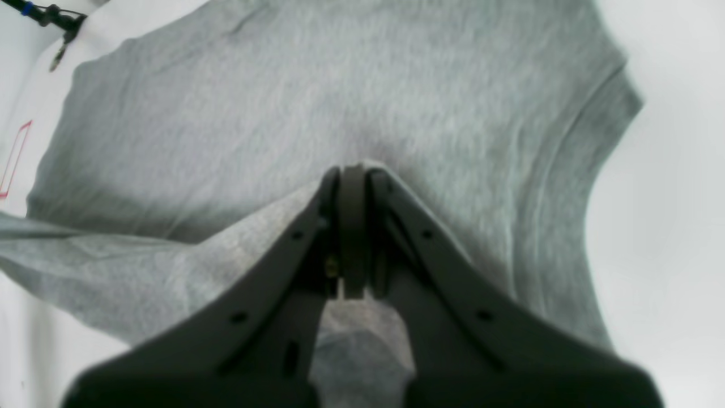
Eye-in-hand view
proximity winner pixel (17,375) vs pixel (162,349)	pixel (162,349)
proximity winner pixel (8,390) vs pixel (721,47)	pixel (721,47)
direct distance pixel (721,47)–pixel (162,349)	9.7 in
measured depth of pixel (150,357)	2.0 in
pixel (228,311) / pixel (8,390) distance	19.7 in
